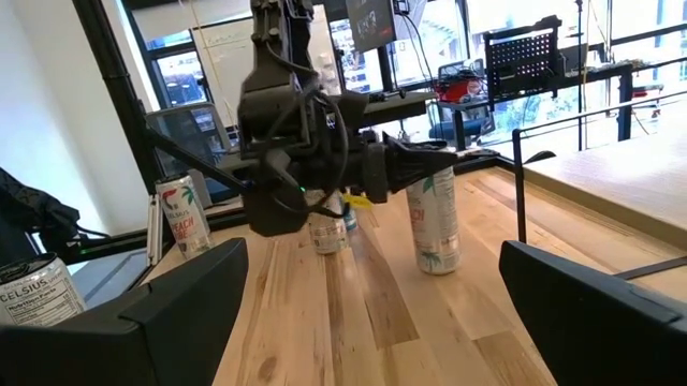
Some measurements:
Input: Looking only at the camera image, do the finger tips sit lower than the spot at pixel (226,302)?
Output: No.
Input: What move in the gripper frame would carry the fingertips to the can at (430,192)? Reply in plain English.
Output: You'd move 8.1cm to the right, 8.4cm down and 27.7cm forward.
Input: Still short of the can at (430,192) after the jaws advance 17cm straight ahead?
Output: Yes
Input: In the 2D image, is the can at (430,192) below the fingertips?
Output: No.
